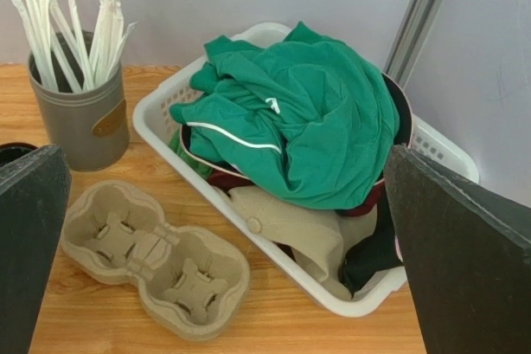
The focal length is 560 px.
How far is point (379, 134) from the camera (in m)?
0.573
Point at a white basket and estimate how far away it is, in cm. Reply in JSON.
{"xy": [154, 123], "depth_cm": 68.6}
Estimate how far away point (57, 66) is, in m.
0.690
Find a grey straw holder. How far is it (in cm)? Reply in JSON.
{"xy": [85, 116], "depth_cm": 64.6}
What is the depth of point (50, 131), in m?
0.681
